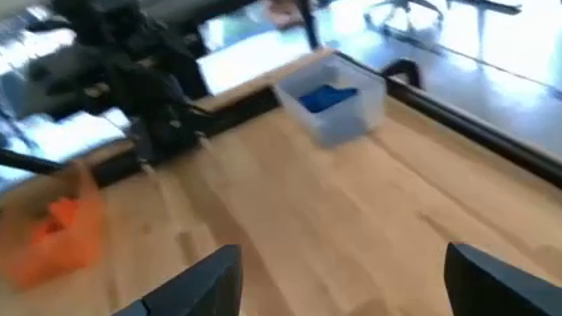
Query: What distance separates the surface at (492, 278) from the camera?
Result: Roughly 7.9 centimetres.
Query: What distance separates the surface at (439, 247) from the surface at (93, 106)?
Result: Roughly 46.9 centimetres.
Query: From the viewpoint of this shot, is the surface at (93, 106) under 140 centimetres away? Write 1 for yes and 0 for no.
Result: 1
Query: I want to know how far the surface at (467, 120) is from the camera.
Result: Roughly 59.7 centimetres.
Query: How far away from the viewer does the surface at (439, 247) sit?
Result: Roughly 44.1 centimetres.
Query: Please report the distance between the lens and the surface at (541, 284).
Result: Roughly 7.5 centimetres.
